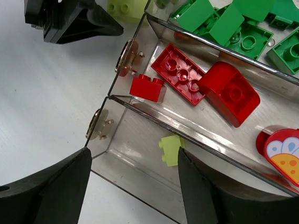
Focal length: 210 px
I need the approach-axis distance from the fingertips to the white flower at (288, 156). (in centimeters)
1.9 cm

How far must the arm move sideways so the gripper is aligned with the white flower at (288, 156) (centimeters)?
13.9 cm to the right

